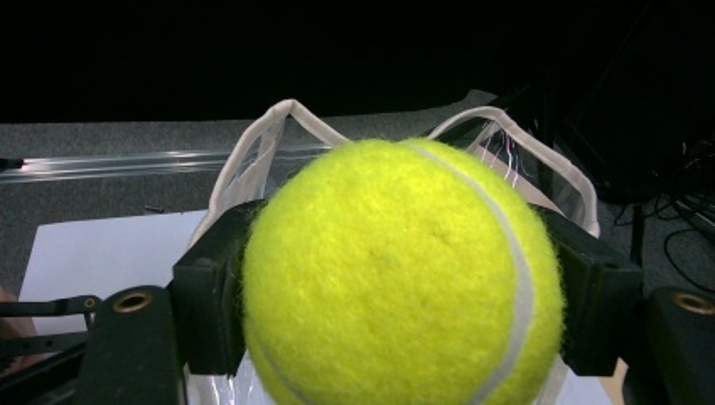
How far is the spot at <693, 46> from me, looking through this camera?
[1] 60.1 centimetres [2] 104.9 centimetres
[2]
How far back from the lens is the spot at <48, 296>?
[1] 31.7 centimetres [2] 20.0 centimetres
[1]
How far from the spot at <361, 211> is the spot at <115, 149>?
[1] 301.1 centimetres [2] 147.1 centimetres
[2]
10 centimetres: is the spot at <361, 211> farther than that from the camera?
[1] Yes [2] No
[2]
